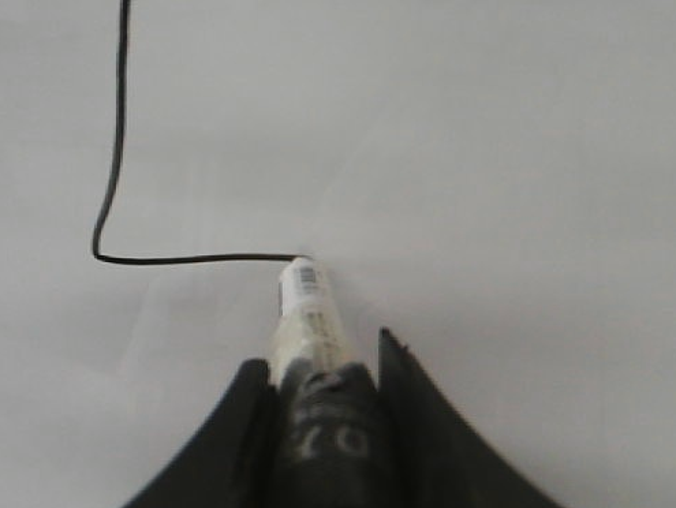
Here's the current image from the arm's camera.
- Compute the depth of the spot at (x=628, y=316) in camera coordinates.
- 204 millimetres
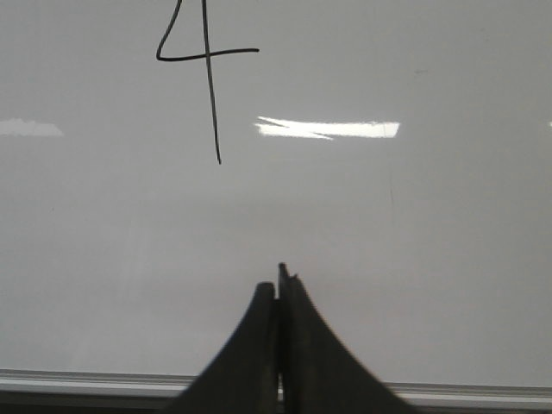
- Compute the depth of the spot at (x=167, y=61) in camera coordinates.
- 334 millimetres
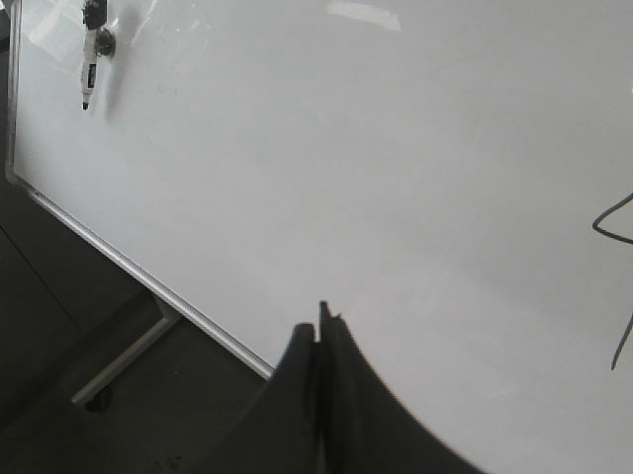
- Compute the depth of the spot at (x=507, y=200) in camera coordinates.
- 340 millimetres
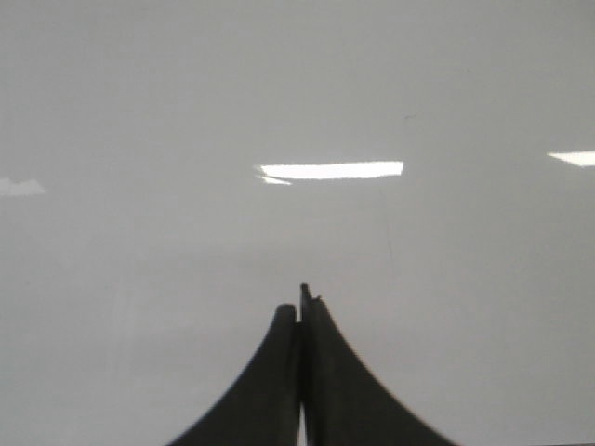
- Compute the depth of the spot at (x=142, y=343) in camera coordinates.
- 347 millimetres
